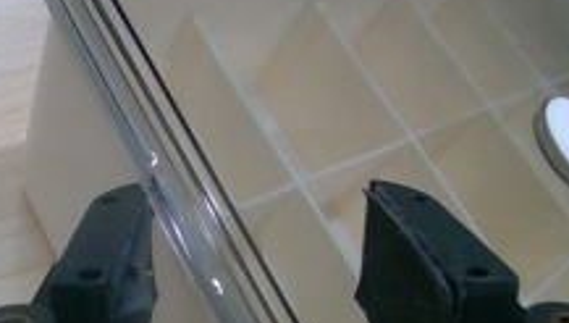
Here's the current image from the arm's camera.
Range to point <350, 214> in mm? 227 mm.
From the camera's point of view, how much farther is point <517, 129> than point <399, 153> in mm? 40 mm.
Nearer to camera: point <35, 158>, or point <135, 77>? Point <135, 77>.
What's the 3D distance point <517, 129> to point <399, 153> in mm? 67 mm.
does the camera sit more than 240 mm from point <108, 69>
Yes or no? No.
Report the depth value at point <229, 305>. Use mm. 96 mm.
